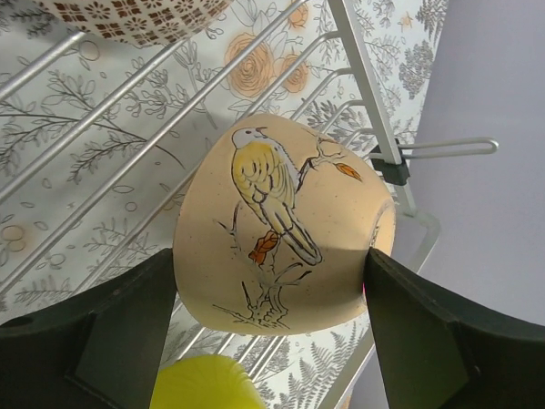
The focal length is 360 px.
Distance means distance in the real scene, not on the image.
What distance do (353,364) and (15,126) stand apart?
0.230 meters

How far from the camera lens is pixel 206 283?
13.4cm

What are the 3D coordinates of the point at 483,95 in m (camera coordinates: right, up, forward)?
(0.228, 0.118, 0.383)

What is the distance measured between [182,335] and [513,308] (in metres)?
0.328

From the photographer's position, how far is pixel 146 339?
109mm

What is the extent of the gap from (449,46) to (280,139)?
1.196 ft

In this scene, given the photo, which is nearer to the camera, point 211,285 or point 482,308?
point 482,308

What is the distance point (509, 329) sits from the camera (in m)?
0.068

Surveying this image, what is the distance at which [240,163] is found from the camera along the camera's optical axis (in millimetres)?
138

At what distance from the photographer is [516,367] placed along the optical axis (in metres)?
0.054

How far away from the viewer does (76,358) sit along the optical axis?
71 mm

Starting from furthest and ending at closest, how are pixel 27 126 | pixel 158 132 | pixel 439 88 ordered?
pixel 439 88
pixel 158 132
pixel 27 126

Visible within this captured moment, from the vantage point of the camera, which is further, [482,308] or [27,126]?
[27,126]

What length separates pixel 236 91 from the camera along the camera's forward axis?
0.229m

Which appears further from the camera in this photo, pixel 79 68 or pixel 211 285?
pixel 79 68

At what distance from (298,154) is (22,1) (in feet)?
0.433

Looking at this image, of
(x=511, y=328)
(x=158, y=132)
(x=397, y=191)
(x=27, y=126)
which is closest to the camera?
(x=511, y=328)

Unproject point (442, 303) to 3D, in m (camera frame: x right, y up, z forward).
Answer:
(0.042, -0.025, 0.088)

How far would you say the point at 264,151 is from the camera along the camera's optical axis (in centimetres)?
14.2

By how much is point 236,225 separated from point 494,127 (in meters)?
0.359

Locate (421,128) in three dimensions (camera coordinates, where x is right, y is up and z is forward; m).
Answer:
(0.179, 0.091, 0.428)

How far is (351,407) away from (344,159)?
1.535ft

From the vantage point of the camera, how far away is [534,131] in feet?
1.151
